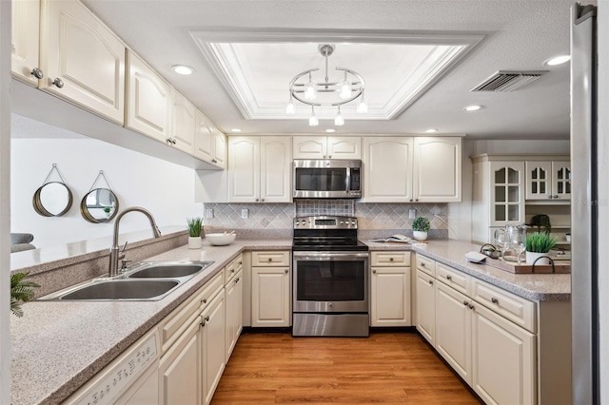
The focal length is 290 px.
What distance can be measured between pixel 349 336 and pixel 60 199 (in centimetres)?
432

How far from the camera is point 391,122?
2834 mm

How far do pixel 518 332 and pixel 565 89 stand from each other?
5.70 feet

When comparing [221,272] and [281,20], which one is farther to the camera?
[221,272]

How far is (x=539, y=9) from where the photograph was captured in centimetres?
125

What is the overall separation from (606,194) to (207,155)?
2631 mm

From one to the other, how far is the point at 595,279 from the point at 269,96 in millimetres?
2512

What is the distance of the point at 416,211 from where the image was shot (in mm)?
3623

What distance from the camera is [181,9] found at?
1256mm

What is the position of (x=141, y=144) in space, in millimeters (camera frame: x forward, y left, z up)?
(1902, 1069, 383)

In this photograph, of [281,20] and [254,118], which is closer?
[281,20]

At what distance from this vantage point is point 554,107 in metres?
2.45

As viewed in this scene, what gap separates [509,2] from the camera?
3.98 ft

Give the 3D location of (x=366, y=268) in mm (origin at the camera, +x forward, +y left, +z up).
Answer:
(2920, -627, -665)

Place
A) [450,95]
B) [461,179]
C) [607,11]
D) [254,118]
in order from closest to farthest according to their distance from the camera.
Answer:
1. [607,11]
2. [450,95]
3. [254,118]
4. [461,179]

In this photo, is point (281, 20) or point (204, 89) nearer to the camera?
point (281, 20)

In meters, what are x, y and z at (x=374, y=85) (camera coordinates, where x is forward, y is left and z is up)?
(2.42, -0.58, 0.98)

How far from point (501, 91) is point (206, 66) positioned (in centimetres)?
204

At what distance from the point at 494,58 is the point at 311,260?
2.14 metres

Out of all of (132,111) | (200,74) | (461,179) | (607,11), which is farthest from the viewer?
(461,179)

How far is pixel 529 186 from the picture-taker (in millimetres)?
3455

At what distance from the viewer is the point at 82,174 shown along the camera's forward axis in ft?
13.6

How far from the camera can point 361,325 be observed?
2873 millimetres
